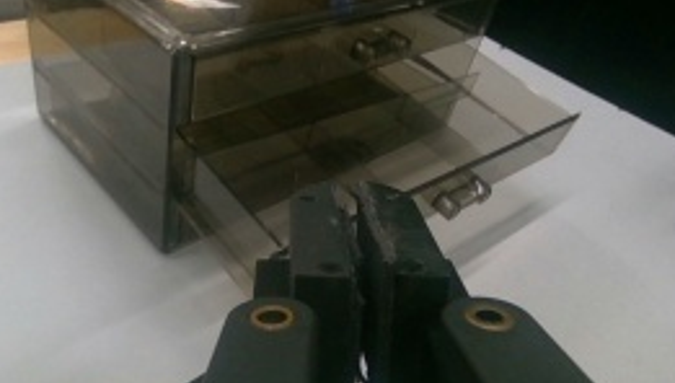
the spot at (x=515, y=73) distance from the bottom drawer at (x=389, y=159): 23.4 cm
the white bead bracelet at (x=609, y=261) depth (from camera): not found
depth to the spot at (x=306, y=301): 8.1 cm
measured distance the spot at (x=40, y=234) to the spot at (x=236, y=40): 13.3 cm
